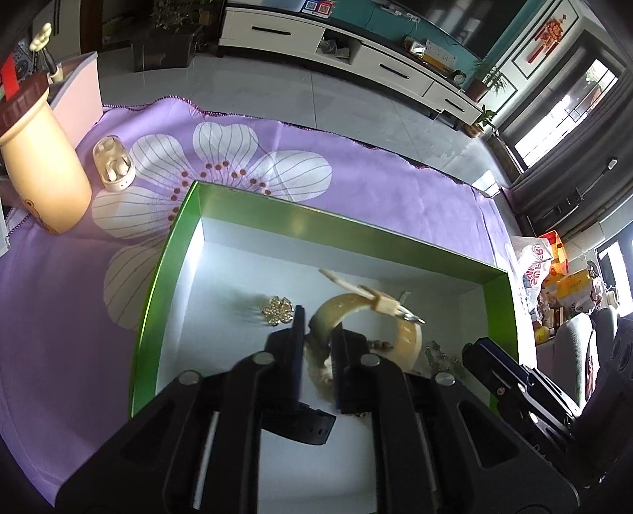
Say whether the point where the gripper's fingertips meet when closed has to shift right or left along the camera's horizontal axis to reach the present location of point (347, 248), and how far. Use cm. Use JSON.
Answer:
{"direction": "right", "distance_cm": 2.2}

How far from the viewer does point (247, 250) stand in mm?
183

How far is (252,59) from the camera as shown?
117.5 cm

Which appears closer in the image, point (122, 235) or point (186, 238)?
point (186, 238)

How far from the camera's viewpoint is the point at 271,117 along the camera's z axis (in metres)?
0.96

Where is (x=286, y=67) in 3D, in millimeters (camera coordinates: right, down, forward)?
(-192, -1176, 1229)

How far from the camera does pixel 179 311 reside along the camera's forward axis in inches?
5.45

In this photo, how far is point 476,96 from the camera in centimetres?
145.5

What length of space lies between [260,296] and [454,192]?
34.8 cm

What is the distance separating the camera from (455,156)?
1474mm

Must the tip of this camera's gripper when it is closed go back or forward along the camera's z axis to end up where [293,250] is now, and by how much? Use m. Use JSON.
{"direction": "forward", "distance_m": 0.047}

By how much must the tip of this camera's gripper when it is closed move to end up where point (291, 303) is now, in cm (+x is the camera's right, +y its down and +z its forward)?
(-1.8, 0.4, 4.4)

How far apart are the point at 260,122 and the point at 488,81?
7.681 feet

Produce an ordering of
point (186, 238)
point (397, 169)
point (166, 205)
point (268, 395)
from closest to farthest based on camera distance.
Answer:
point (268, 395) < point (186, 238) < point (166, 205) < point (397, 169)

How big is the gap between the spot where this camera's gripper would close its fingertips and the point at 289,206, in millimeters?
61

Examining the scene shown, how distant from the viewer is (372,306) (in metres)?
0.11

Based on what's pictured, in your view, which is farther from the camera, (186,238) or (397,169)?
(397,169)

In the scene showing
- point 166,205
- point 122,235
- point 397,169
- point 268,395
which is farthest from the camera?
point 397,169

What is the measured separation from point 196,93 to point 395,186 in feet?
3.71

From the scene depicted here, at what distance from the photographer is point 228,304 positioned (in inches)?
6.49

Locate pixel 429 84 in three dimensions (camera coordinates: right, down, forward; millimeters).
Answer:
(809, -1191, 1302)

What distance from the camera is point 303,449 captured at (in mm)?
134

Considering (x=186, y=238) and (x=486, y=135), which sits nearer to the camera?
(x=186, y=238)

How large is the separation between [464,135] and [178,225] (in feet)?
8.23

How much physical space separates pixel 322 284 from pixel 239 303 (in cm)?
6.8

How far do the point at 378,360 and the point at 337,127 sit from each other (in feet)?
3.90

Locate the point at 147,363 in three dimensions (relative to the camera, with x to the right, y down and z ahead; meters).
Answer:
(-0.079, 0.053, 0.085)
